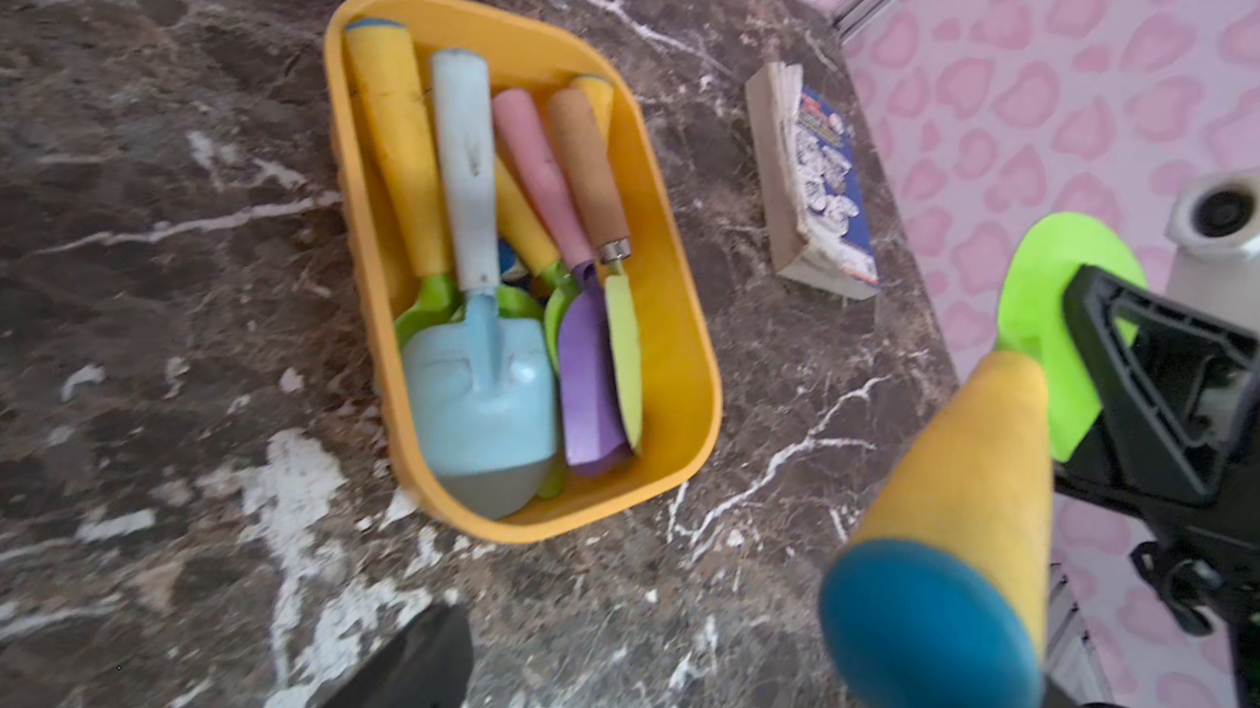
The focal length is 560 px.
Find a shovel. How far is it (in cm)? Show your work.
Location: (593, 424)
Edge pixels: (524, 90), (604, 471)
Span in the image = √((604 - 524)² + (471 - 90)²) = 389 px
Physical span ≈ 19.7 cm
Distance = focal length · physical span / span in the image = 560 · 19.7 / 389 = 28.4 cm
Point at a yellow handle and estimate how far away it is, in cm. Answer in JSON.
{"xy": [520, 225], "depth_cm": 29.0}
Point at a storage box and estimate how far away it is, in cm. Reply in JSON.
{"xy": [537, 55], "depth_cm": 31.8}
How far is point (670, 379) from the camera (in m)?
0.318
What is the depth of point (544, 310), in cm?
29.5
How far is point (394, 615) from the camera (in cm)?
23.8
